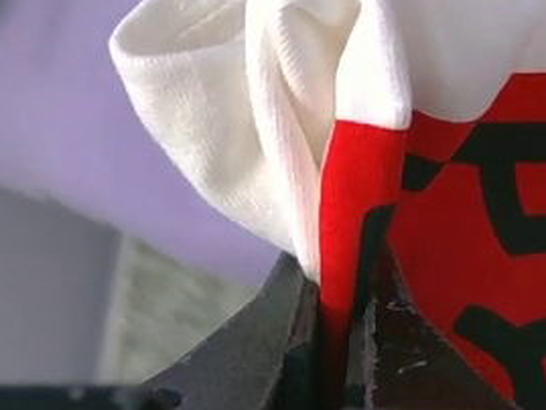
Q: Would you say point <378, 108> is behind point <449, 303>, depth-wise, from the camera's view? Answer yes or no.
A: no
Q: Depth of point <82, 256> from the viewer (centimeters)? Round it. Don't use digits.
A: forty-eight centimetres
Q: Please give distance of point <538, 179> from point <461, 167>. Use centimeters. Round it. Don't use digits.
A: two centimetres
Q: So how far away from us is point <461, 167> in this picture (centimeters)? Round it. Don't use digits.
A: fourteen centimetres
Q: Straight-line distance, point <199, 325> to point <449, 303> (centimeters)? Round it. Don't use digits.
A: twenty-seven centimetres
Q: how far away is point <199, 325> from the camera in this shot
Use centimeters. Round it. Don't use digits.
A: forty centimetres
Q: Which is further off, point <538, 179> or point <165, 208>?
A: point <165, 208>
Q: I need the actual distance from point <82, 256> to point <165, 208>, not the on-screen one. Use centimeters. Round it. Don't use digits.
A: twenty-three centimetres
